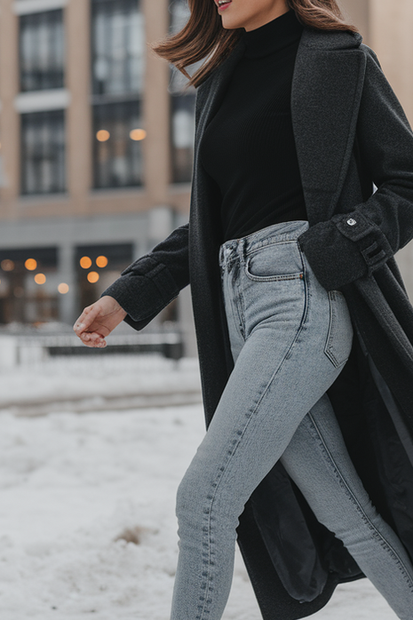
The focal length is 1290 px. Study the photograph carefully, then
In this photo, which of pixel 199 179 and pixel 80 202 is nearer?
pixel 199 179

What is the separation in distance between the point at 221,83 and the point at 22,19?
180 ft

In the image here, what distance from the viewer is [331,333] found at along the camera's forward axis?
315 cm

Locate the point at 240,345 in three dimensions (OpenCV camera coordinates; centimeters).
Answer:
(9, 9, 328)

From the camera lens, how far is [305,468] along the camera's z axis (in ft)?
10.9

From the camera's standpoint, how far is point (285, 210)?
3.20 metres

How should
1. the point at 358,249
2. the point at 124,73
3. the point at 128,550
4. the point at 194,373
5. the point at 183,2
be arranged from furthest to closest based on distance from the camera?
the point at 124,73 > the point at 183,2 > the point at 194,373 > the point at 128,550 > the point at 358,249

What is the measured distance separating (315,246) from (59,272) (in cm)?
5221

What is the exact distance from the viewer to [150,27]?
173 ft

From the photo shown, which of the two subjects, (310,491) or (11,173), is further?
(11,173)

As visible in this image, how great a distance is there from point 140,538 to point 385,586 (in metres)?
2.84

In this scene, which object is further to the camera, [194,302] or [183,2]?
[183,2]

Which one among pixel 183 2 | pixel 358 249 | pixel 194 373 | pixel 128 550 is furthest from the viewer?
pixel 183 2

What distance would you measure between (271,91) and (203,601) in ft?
4.19

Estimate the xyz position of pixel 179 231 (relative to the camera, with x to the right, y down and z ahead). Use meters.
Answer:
(-0.07, -0.22, 3.65)

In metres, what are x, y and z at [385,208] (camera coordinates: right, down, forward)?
(0.44, -0.25, 3.13)

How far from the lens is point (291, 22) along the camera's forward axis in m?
3.40

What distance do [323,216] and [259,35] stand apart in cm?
59

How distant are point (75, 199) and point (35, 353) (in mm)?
24307

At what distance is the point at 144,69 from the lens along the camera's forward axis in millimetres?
53485

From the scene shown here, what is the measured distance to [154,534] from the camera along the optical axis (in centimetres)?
617

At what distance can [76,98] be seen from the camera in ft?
179

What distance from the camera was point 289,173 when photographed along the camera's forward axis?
10.6 ft
